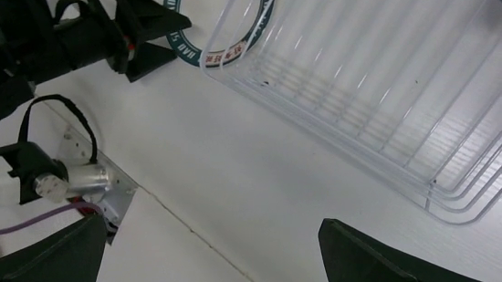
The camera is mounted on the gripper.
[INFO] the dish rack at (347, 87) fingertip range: 35 centimetres
